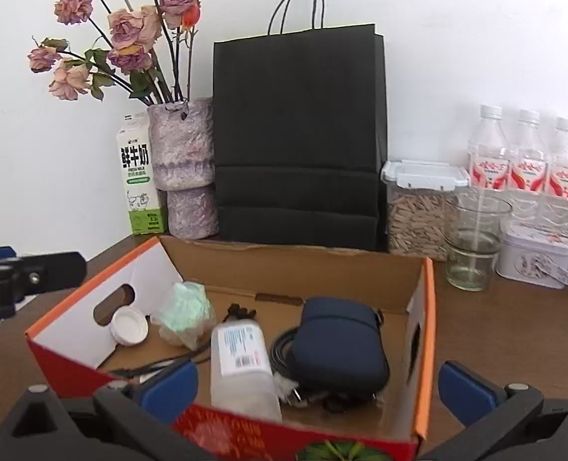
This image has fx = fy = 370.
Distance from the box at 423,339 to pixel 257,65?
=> Approx. 43.6 centimeters
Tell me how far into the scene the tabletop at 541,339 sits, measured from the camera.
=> Approx. 31.0 centimeters
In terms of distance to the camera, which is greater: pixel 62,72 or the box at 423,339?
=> Pixel 62,72
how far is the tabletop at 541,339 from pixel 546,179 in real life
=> Approx. 27.1 centimeters
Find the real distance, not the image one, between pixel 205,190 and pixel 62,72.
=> Approx. 33.5 centimeters
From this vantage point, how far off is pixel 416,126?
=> Approx. 54.9 centimeters
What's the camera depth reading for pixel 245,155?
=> Approx. 55.4 centimeters
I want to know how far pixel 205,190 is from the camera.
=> Approx. 62.8 centimeters
